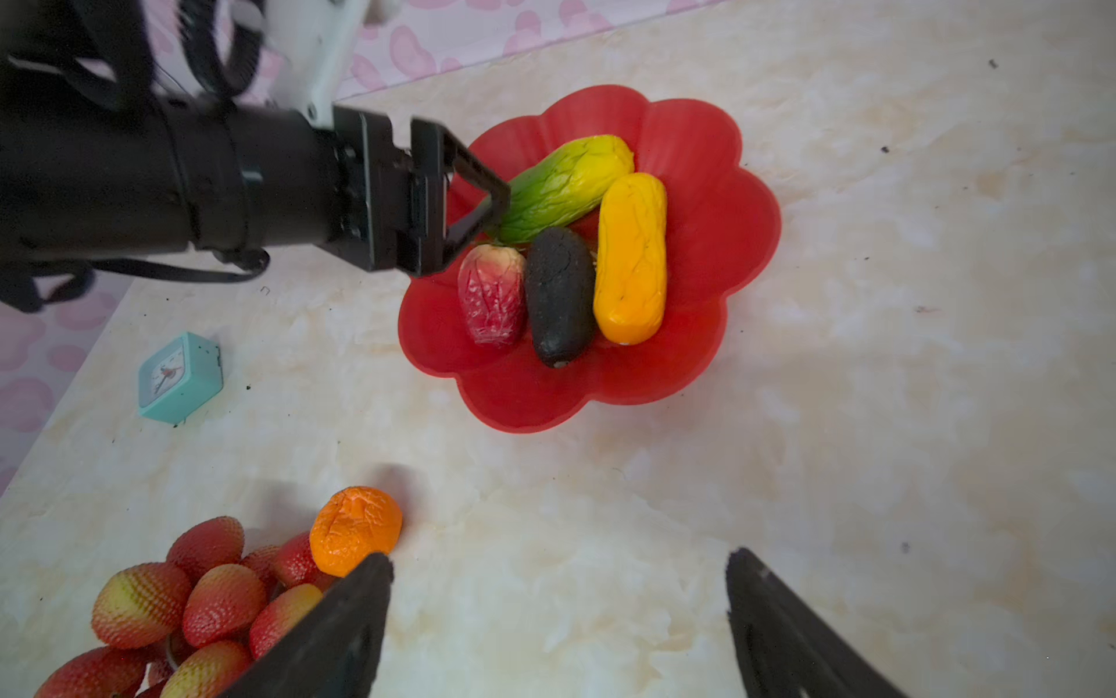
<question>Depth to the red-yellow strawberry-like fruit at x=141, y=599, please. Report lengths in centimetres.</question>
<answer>20.1 centimetres</answer>
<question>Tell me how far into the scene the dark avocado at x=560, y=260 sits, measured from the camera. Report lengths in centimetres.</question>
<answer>25.3 centimetres</answer>
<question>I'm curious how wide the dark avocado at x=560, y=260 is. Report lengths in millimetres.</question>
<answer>43 millimetres</answer>
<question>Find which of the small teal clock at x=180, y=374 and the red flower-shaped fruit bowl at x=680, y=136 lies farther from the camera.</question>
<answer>the small teal clock</answer>
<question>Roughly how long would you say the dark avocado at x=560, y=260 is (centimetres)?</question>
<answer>8.7 centimetres</answer>
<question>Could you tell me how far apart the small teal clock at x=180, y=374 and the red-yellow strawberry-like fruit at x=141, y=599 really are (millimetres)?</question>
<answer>225 millimetres</answer>
